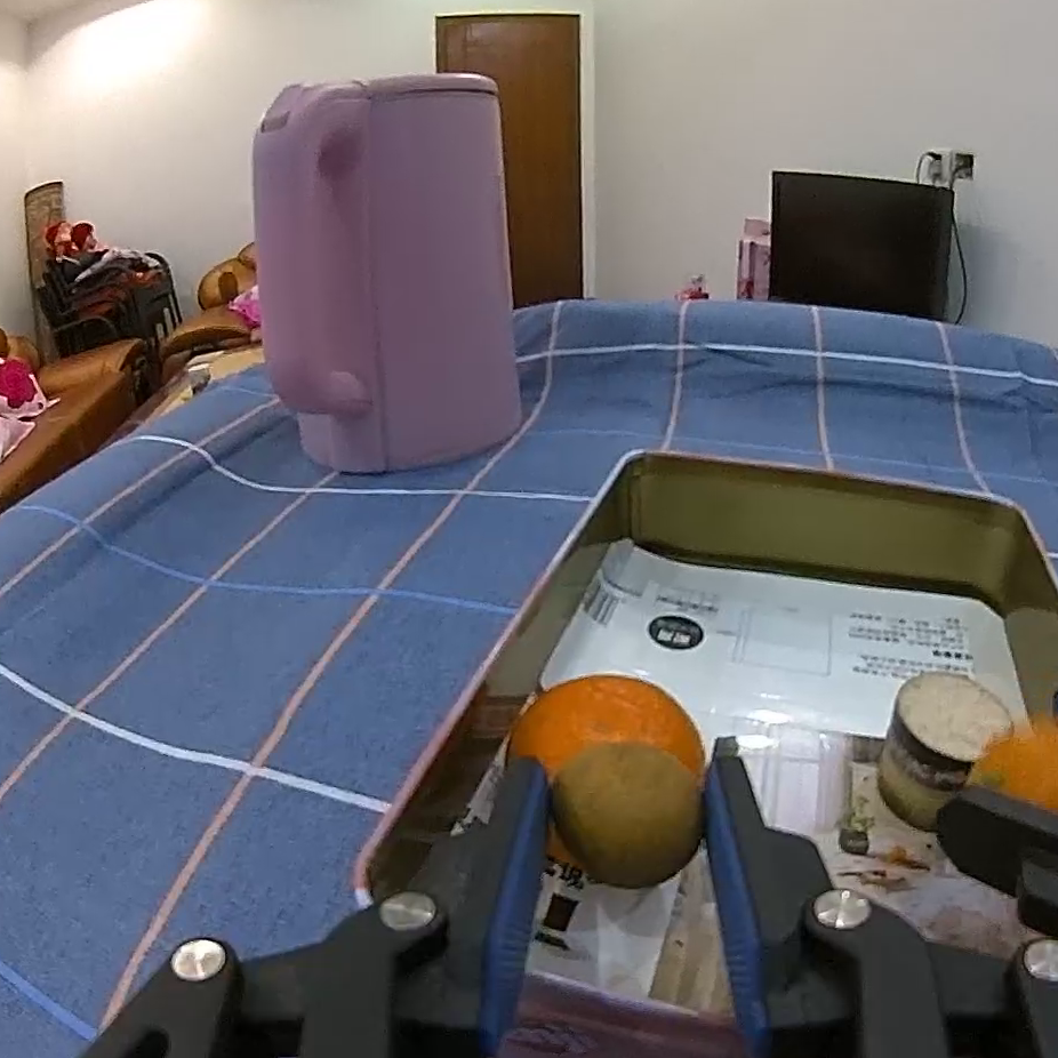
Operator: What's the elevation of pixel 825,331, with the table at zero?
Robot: 50 millimeters
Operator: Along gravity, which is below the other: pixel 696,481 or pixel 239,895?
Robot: Pixel 239,895
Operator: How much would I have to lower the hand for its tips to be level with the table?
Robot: 40 millimeters
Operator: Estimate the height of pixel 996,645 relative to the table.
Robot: 0 millimeters
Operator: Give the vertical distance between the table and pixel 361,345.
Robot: 66 millimeters
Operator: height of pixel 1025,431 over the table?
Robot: 17 millimeters
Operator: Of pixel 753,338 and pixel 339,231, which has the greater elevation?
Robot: Pixel 339,231
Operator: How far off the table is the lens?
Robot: 142 millimeters
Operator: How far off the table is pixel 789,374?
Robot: 26 millimeters
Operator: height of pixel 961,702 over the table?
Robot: 30 millimeters
